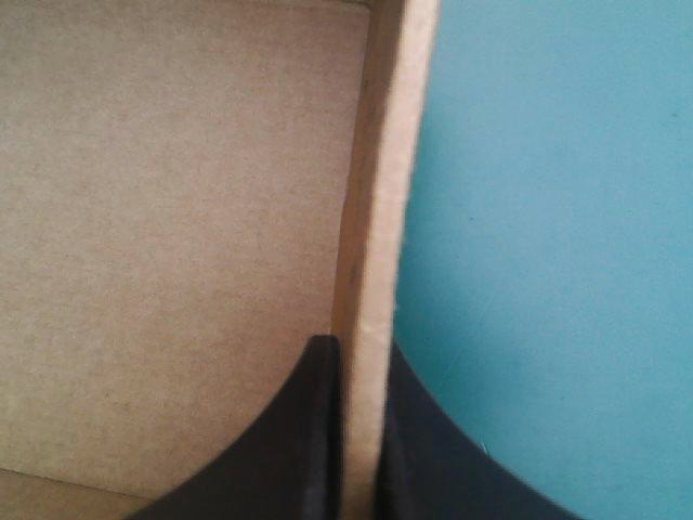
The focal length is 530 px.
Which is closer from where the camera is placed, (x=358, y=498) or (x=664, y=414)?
(x=358, y=498)

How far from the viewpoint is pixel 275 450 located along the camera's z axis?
0.247 ft

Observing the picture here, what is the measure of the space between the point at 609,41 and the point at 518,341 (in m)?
0.133

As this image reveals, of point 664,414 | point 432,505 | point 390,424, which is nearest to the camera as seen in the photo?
point 432,505

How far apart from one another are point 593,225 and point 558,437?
0.283 feet

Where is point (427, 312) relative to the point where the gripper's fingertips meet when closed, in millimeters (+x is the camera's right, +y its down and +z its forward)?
(34, 1, 106)

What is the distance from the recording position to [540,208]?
0.226 meters

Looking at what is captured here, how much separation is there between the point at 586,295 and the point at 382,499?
6.66 inches

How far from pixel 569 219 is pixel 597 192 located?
0.052 ft

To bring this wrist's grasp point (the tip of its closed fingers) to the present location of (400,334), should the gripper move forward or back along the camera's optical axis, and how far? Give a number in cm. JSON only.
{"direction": "forward", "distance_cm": 10.7}

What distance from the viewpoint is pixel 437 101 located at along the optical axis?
0.784 ft

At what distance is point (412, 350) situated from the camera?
22.8 cm

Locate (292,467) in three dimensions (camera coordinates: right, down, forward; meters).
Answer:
(-0.007, 0.030, 0.070)

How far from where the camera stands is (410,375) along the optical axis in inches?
3.93

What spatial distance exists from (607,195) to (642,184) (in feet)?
0.046

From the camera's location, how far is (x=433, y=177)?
235mm

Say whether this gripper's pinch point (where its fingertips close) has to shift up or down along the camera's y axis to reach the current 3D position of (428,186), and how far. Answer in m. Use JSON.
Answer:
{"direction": "up", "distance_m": 0.053}

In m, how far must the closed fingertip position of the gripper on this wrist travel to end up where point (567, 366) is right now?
0.131

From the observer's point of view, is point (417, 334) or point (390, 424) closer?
point (390, 424)

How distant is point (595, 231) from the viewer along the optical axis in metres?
0.222

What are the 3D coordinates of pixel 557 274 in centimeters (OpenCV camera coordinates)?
(8.7, 1.6, 22.2)

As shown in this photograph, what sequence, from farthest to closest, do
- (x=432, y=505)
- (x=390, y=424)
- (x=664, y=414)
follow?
(x=664, y=414) > (x=390, y=424) > (x=432, y=505)

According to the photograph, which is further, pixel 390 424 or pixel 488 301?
pixel 488 301

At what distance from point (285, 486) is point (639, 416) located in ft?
0.636

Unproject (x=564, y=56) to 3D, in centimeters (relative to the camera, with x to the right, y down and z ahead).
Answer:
(9.4, -7.7, 23.2)

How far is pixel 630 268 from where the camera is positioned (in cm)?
21.8

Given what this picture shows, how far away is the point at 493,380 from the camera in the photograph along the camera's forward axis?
0.726 feet
